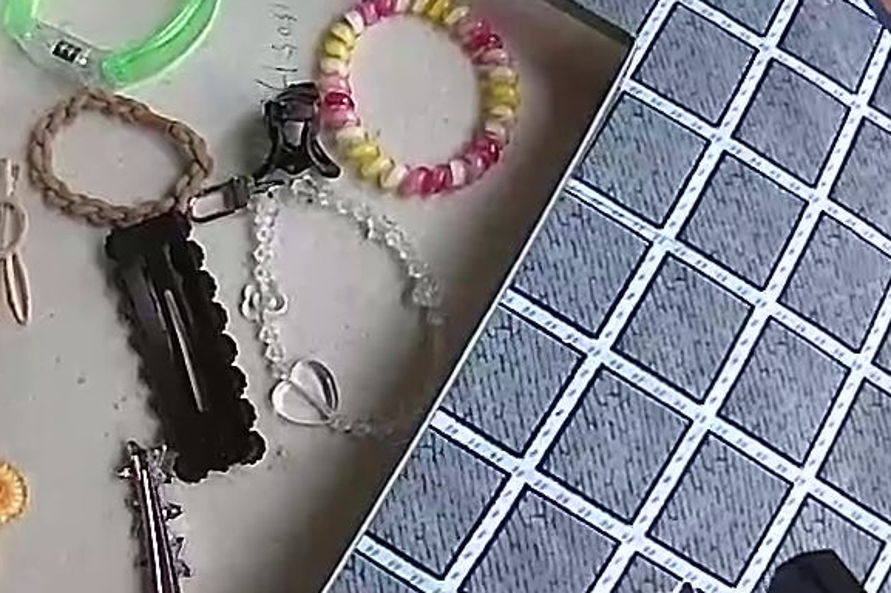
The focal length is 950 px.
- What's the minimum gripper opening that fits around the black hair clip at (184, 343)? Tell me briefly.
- Around 2.9cm, I'd say.
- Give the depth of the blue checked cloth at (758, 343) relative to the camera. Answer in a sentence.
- The depth is 28.3cm.
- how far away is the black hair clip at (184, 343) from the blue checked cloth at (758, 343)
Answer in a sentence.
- That's roughly 17.9cm.
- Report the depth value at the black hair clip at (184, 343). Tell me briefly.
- 28.3cm from the camera.
